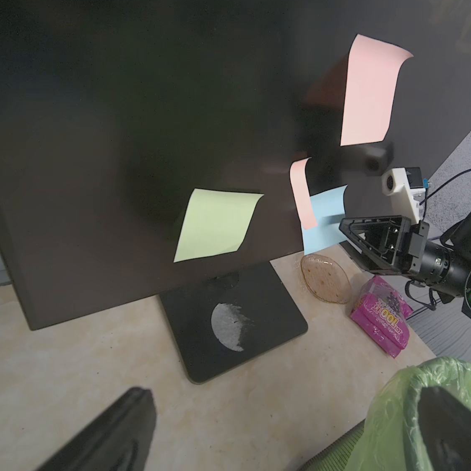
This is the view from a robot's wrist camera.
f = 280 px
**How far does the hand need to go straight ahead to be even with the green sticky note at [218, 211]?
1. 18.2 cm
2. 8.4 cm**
1

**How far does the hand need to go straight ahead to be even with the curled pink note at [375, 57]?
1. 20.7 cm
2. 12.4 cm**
1

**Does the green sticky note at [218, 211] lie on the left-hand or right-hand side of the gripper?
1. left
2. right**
1

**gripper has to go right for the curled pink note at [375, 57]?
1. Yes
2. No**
1

